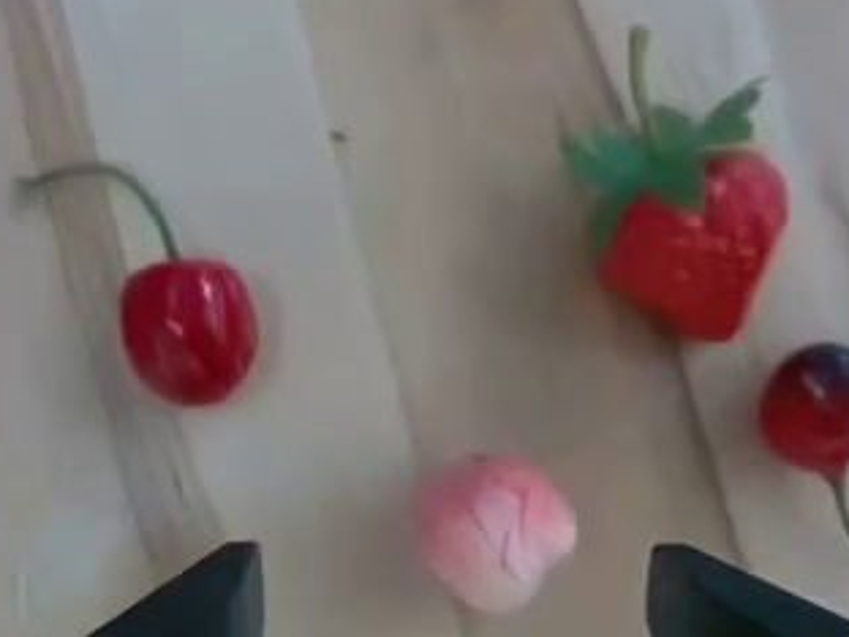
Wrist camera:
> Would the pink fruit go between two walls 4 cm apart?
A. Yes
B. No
A
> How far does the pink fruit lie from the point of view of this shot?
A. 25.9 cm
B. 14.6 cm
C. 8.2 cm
B
